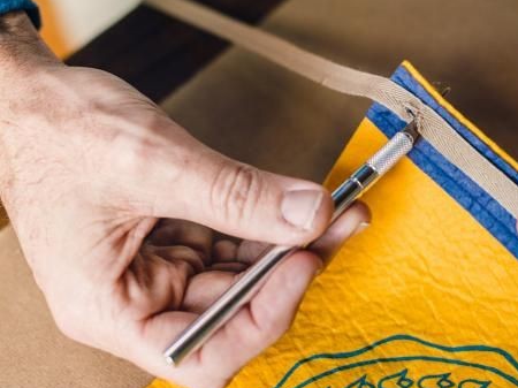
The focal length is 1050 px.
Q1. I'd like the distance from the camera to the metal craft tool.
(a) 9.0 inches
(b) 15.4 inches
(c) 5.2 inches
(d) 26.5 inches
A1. b

